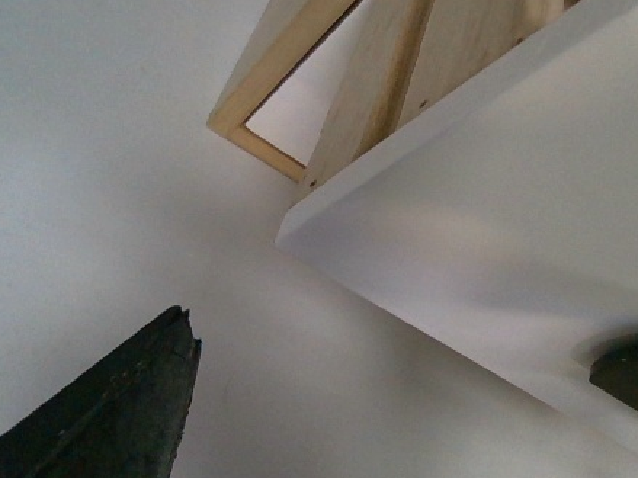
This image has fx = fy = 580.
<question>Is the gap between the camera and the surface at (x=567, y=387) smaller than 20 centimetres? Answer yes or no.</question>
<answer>Yes</answer>
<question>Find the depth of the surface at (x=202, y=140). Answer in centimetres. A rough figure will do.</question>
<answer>Around 25 centimetres</answer>
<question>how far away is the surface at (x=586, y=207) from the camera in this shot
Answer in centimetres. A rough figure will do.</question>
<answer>Around 8 centimetres</answer>
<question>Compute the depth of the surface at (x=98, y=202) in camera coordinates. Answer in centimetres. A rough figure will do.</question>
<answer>Around 22 centimetres</answer>
